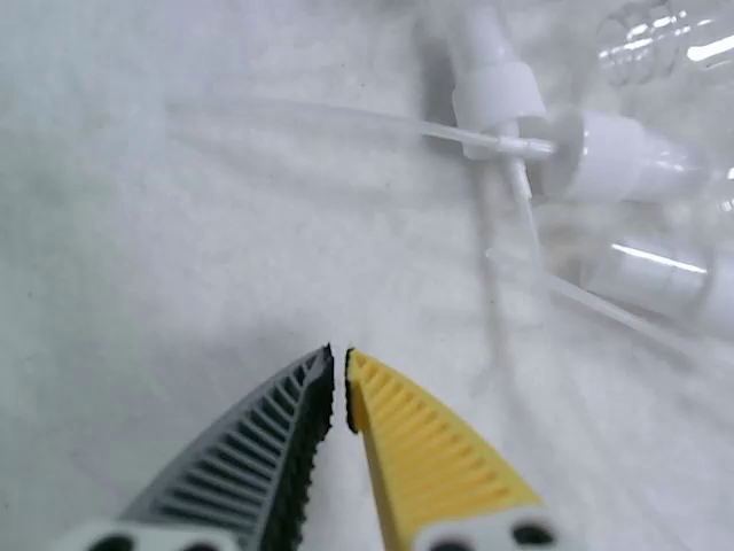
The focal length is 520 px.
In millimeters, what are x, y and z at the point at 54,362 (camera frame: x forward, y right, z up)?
(152, -92, -25)

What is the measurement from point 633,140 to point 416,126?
0.208 ft

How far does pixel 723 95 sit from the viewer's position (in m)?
0.166

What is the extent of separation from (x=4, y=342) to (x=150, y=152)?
7.0 cm

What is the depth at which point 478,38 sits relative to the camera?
156mm

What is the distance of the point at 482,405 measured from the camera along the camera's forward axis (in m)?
0.161

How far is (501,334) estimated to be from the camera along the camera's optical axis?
163mm

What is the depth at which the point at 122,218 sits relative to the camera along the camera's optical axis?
0.519 feet

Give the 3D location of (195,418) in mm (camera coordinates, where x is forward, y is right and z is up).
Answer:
(152, -50, -41)

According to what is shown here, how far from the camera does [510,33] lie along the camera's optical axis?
16.6 cm

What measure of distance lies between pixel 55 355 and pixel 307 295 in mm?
76

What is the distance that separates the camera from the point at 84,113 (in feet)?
0.535

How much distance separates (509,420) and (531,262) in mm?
50

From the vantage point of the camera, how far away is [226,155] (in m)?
0.162

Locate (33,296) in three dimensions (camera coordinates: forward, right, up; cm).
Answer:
(15.5, -9.9, -0.6)

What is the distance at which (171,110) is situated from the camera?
163 mm

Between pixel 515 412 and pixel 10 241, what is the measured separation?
0.161m

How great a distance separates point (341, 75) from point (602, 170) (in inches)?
3.33
